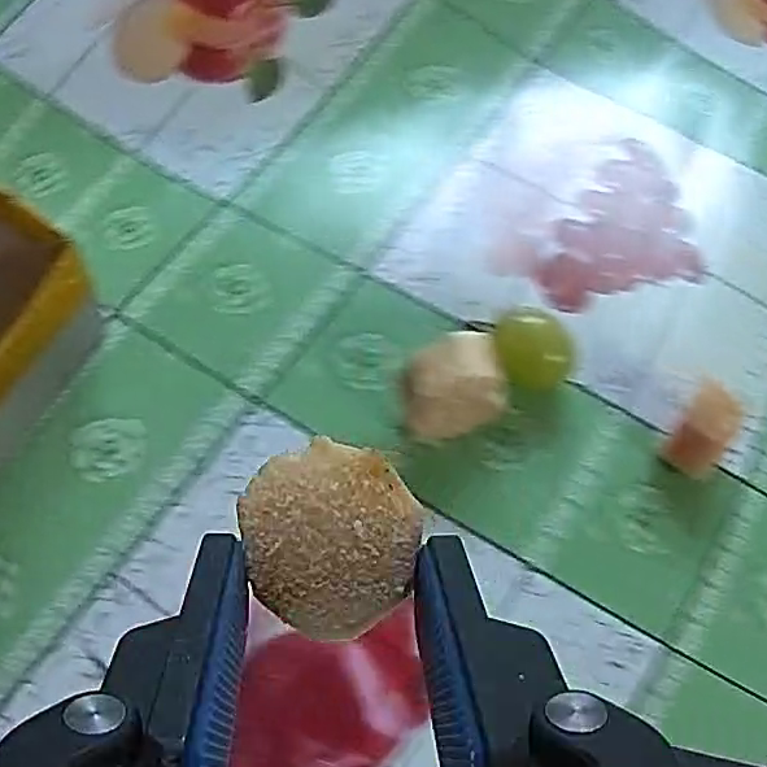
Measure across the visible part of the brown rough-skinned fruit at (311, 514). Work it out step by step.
True size: about 3.0 cm
Endpoints: (270, 460), (388, 614)
Size in the image = sqrt((388 - 270)^2 + (614 - 460)^2) = 194 px
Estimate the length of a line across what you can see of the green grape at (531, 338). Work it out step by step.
True size: about 2.6 cm
Endpoints: (522, 309), (550, 392)
Size in the image = sqrt((550 - 522)^2 + (392 - 309)^2) = 88 px
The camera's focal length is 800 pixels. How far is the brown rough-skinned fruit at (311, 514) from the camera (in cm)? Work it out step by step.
Distance from the camera = focal length * true size / size in the image = 800 * 3.0 / 194 = 12.4 cm
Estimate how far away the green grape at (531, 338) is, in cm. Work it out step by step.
Distance from the camera = focal length * true size / size in the image = 800 * 2.6 / 88 = 23.6 cm
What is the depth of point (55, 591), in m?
0.217
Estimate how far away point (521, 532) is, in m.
0.220
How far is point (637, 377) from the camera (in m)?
0.242
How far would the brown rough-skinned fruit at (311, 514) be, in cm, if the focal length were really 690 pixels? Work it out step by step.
Distance from the camera = focal length * true size / size in the image = 690 * 3.0 / 194 = 10.7 cm
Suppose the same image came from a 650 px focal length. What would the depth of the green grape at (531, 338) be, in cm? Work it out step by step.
Distance from the camera = focal length * true size / size in the image = 650 * 2.6 / 88 = 19.2 cm
